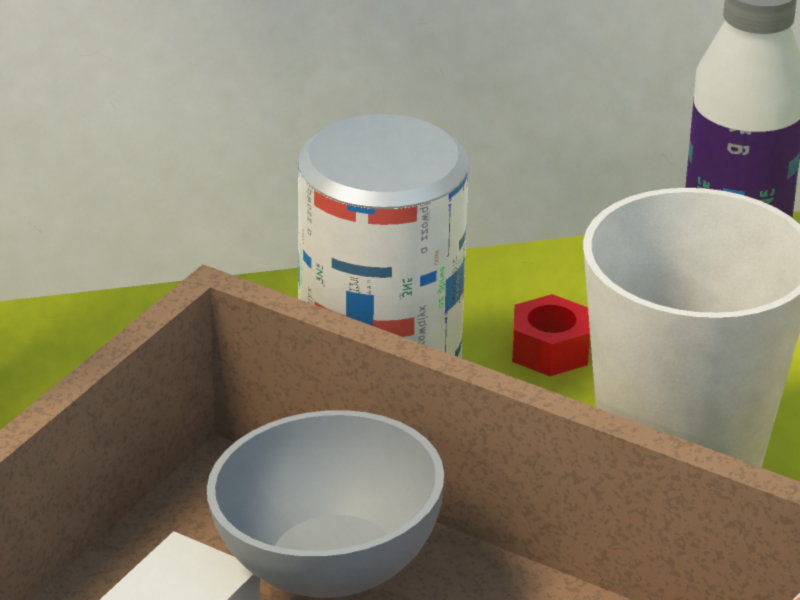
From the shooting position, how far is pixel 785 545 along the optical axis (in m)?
0.933

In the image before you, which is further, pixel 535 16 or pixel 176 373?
pixel 535 16

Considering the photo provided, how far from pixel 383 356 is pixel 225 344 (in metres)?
0.076

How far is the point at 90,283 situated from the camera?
4.924 ft

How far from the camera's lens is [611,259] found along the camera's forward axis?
1.021 m

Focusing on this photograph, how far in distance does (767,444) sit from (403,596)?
0.519ft

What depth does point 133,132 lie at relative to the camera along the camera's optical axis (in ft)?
4.762

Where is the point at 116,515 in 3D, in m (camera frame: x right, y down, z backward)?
(-0.109, 0.083, -1.016)

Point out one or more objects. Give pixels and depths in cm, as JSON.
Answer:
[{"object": "bottle", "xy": [749, 106], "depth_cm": 111.0}, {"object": "bowl", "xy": [327, 500], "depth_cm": 98.5}]

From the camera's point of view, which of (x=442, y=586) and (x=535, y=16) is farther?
(x=535, y=16)

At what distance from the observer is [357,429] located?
3.217ft

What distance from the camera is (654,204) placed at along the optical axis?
1.025 metres

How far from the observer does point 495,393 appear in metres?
0.971

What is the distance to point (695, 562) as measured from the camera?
0.960m

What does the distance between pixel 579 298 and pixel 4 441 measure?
12.23 inches

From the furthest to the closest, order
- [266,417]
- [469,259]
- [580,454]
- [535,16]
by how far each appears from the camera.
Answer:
[535,16], [469,259], [266,417], [580,454]

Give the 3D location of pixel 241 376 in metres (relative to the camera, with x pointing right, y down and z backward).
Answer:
(-0.063, 0.030, -1.040)

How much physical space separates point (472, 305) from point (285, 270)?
8.6 centimetres
